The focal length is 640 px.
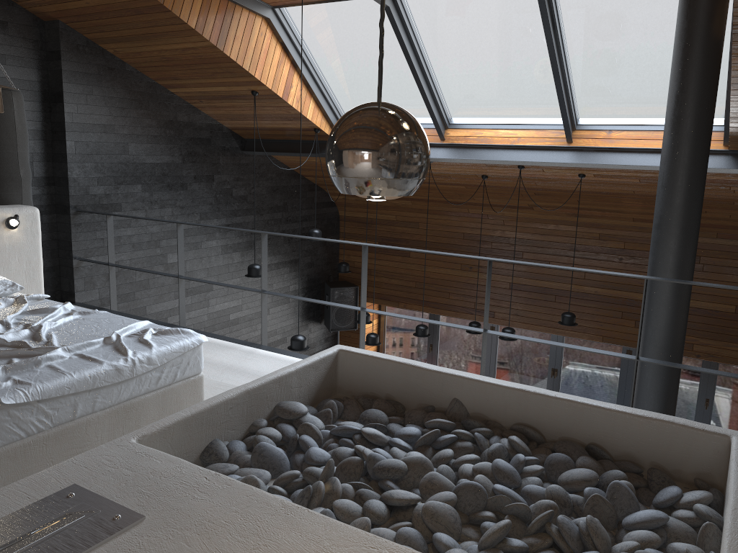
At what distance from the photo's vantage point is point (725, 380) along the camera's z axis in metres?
8.01

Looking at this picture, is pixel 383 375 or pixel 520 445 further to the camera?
pixel 383 375

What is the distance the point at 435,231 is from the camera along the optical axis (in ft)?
30.3

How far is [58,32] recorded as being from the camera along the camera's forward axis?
19.0 ft

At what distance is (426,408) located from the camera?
290cm

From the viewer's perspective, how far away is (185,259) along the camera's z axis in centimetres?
741

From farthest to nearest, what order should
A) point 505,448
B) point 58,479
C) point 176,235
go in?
point 176,235
point 505,448
point 58,479

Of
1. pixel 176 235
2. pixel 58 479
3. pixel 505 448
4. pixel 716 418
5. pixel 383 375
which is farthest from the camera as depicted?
pixel 716 418

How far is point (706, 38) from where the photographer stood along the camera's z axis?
386 centimetres

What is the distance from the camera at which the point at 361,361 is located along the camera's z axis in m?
3.12

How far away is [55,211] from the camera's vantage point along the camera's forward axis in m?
6.17

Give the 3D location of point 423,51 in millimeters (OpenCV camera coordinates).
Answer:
(507, -2088, 5960)

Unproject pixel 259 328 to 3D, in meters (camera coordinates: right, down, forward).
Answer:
(-1.49, 0.73, 8.72)

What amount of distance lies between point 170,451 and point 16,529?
70cm

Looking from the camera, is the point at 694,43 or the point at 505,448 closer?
the point at 505,448

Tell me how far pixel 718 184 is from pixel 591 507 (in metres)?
5.01

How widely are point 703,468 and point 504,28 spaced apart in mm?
4148

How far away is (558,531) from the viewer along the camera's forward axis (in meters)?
1.95

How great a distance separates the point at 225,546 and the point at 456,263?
307 inches

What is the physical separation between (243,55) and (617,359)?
20.3 ft

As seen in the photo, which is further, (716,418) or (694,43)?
(716,418)

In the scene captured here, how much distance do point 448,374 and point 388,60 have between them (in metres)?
4.24

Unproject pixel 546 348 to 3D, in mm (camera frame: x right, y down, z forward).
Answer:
(2541, 1045, 9143)
